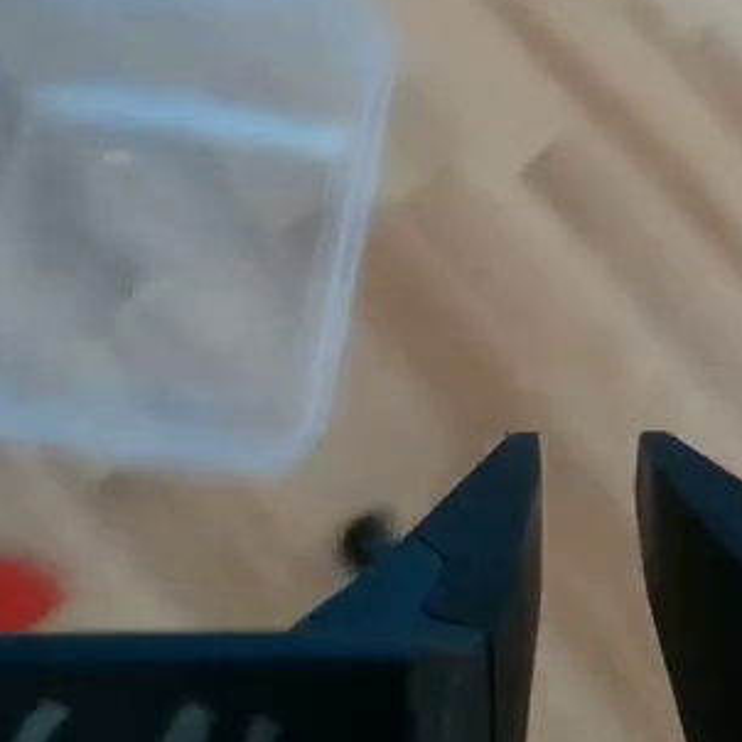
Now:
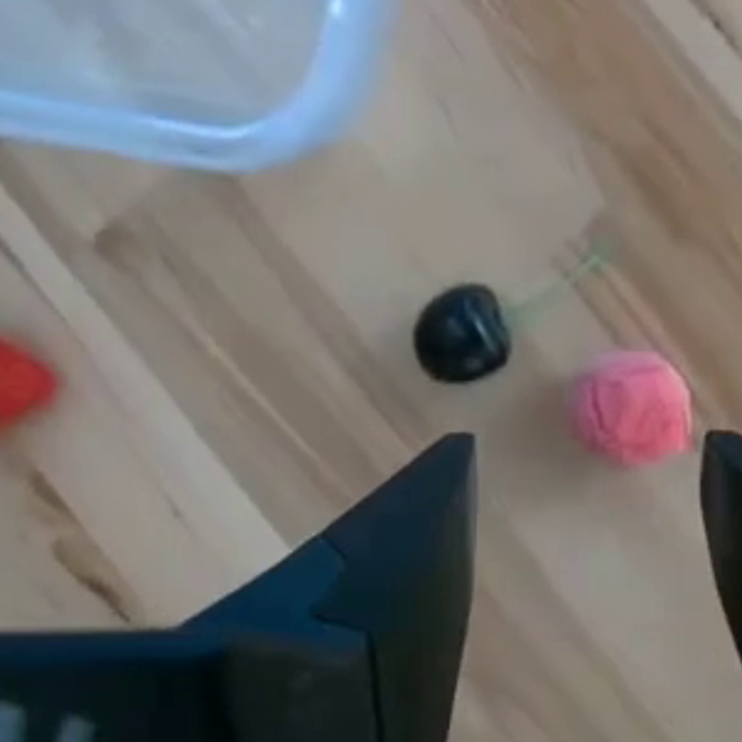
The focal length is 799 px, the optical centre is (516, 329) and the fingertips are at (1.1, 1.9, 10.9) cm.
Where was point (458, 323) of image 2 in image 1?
[371, 538]
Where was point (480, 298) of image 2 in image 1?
[384, 520]
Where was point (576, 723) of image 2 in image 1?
out of view
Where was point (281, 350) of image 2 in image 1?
[242, 562]
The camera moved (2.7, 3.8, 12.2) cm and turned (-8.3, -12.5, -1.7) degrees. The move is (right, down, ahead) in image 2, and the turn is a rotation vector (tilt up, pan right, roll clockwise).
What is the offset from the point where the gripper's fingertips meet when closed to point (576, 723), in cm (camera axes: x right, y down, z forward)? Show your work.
Match in image 1: out of view, so can't triangulate
Depth ≈ 21.5 cm
Right of the camera = (x − centre x) × depth ÷ focal length = (576 − 516) × 21.5 ÷ 799 = 1.6 cm
Down from the camera = (y − centre y) × depth ÷ focal length = (723 − 329) × 21.5 ÷ 799 = 10.6 cm
Offset = (right, down, depth) − fingertips = (1.6, 10.6, 21.5) − (1.1, 1.9, 10.9) = (0.5, 8.7, 10.6) cm
Between the fingers? no
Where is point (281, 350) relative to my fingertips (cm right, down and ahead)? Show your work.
Match in image 1: (242, 562)
Lens distortion: small
With the camera's turn undone = (242, 562) rotated by (8.3, 12.5, 1.7) degrees = (427, 427)
Parallax in x = 427 − 281 = 146 px
Pixels from centre = 427 − 516 = -89 px
Depth = (focal length × move right − pixels from centre × move ahead) ÷ parallax = (799 × 2.7 − (-89) × 12.2) ÷ 146 = (2157.3 − (-1085.8)) ÷ 146 = 3243.1 ÷ 146 = 22.2 cm
Right of the camera = (x − centre x) × depth ÷ focal length = (281 − 516) × 22.2 ÷ 799 = -6.5 cm
Down from the camera = (y − centre y) × depth ÷ focal length = (350 − 329) × 22.2 ÷ 799 = 0.6 cm
Offset = (right, down, depth) − fingertips = (-6.5, 0.6, 22.2) − (1.1, 1.9, 10.9) = (-7.6, -1.3, 11.3) cm
Between the fingers? no
